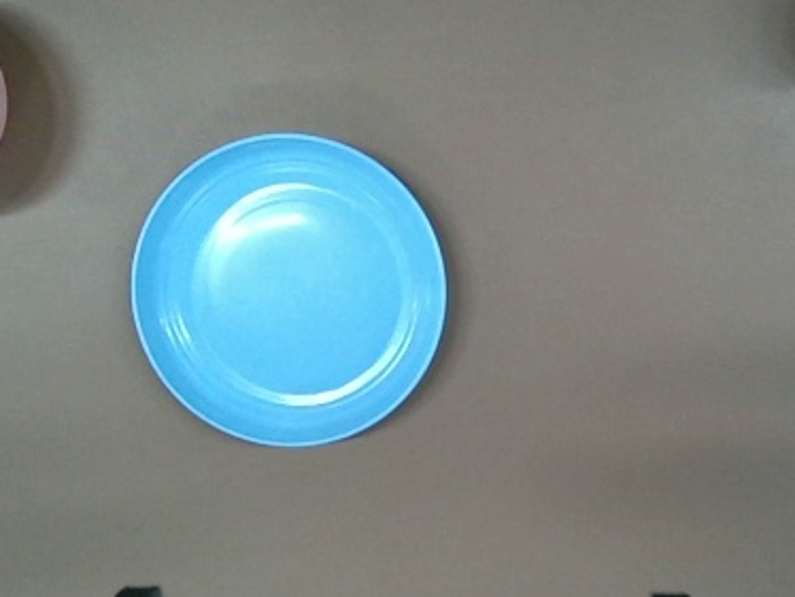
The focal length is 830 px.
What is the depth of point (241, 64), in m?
0.530
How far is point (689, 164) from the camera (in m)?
0.540
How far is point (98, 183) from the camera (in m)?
0.538
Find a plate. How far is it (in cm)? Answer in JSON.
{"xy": [288, 287], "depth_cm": 54.0}
